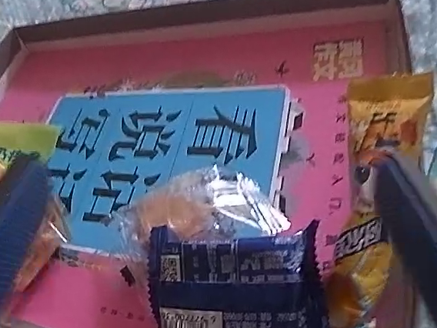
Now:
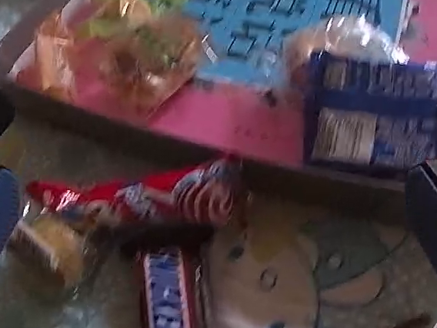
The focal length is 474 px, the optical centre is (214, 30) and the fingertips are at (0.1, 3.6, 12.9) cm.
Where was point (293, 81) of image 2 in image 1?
[146, 256]
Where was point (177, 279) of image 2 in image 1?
out of view
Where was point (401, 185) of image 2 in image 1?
out of view
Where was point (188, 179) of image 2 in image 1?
out of view
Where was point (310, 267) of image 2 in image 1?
out of view
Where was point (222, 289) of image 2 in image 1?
out of view
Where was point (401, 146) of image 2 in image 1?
out of view
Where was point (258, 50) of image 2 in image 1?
[119, 210]
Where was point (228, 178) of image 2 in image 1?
out of view
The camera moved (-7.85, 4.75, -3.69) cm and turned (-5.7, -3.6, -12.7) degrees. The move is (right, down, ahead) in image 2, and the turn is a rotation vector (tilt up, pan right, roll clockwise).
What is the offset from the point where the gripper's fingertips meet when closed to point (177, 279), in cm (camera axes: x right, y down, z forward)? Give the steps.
In image 1: out of view, so can't triangulate
Depth ≈ 18.0 cm
Right of the camera ≈ -1.6 cm
Down from the camera ≈ 10.5 cm
From the fingertips = (right, down, depth) - fingertips = (-1.6, 10.5, 18.0) - (0.1, 3.6, 12.9) = (-1.7, 6.9, 5.1) cm
If I closed now, would that point be between the fingertips? no
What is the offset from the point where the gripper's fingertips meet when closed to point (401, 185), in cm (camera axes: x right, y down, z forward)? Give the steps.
In image 1: out of view, so can't triangulate
Depth ≈ 17.2 cm
Right of the camera ≈ 7.5 cm
Down from the camera ≈ 6.2 cm
From the fingertips = (right, down, depth) - fingertips = (7.5, 6.2, 17.2) - (0.1, 3.6, 12.9) = (7.4, 2.6, 4.3) cm
If I closed now, would that point be between the fingertips? no
